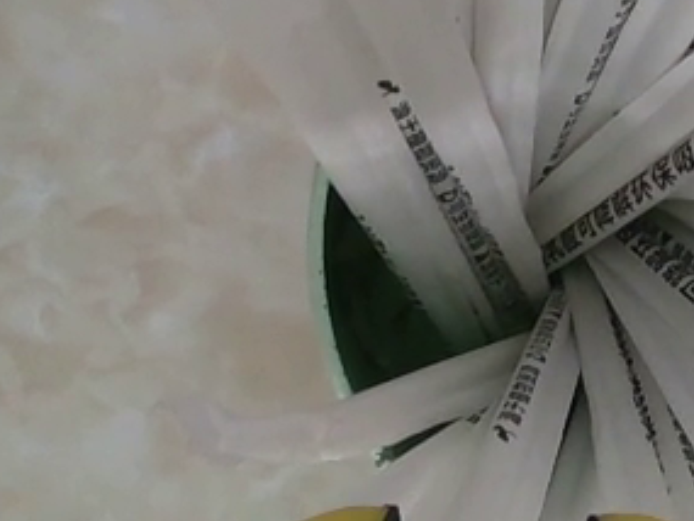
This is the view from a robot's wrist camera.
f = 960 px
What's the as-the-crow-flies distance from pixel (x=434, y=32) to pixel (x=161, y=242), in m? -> About 0.199 metres, straight-line.
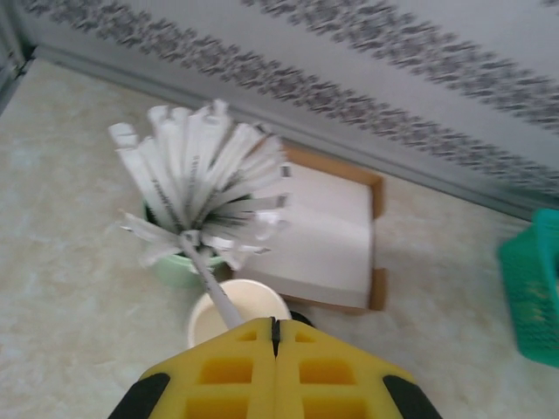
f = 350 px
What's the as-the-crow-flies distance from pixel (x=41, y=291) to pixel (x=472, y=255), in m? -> About 0.660 metres, straight-line.
